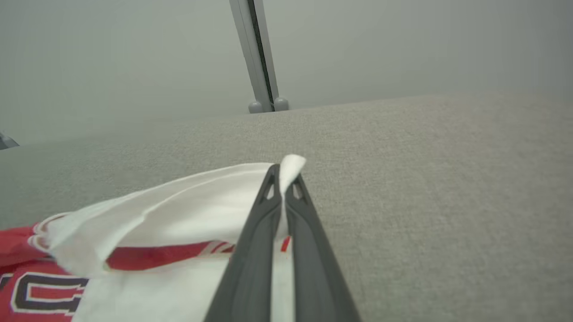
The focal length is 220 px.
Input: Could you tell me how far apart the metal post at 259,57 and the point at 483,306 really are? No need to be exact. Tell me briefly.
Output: Somewhere around 55 centimetres.
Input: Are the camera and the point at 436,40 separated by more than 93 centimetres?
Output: Nope.
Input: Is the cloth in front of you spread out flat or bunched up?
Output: The cloth is bunched up, with part of it lifted by my gripper.
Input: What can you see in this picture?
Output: My dark gripper fingers are pinching a piece of white and red fabric with dark lettering or numbering on a grey surface, with metal posts and a pale wall behind.
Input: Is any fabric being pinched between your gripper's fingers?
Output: Yes, a bit of white fabric is pinched between my gripper's fingertips.
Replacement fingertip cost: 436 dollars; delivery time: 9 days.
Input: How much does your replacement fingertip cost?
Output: The replacement fingertip costs 436 dollars.
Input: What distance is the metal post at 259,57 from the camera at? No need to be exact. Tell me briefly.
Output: Estimated at 52 centimetres.
